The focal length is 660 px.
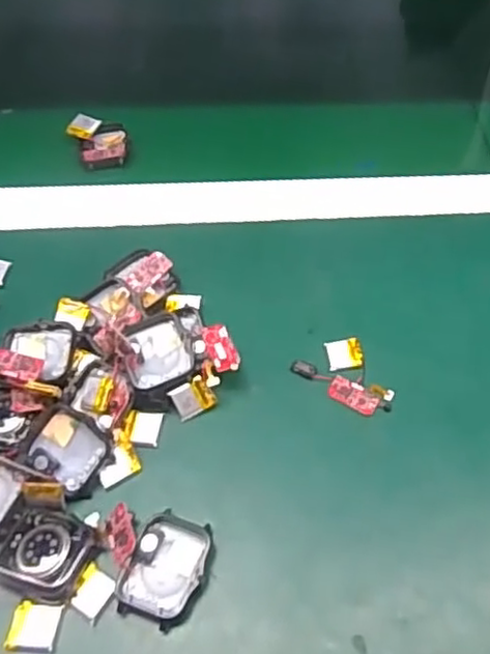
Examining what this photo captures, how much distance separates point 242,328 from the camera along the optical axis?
434 mm

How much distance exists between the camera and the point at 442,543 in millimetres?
363

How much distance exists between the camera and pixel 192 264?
0.46 metres

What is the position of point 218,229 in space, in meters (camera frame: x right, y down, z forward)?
(-0.019, -0.071, 0.482)

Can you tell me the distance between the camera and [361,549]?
0.36 metres

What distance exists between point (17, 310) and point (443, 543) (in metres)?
0.29

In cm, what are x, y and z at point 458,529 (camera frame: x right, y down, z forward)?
(11.6, 10.8, 36.6)

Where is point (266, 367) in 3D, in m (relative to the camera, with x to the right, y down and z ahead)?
(0.014, 0.024, 0.420)

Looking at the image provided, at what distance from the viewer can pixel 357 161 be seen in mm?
643

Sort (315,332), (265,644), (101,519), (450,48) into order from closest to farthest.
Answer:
1. (265,644)
2. (101,519)
3. (315,332)
4. (450,48)

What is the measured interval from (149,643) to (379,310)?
0.22m

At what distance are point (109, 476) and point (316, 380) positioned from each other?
0.13m

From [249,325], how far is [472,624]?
0.21 meters

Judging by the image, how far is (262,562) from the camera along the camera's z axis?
1.203ft

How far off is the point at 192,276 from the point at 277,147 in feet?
0.79

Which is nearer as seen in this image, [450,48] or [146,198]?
[146,198]

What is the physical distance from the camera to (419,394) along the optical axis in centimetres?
40.3

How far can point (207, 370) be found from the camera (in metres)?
0.40

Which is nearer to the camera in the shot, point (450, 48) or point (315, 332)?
point (315, 332)

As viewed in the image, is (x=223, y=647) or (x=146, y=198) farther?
(x=146, y=198)

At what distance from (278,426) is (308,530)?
2.34 inches

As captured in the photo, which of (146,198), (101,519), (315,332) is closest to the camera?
(101,519)

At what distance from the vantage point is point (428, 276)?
1.476ft
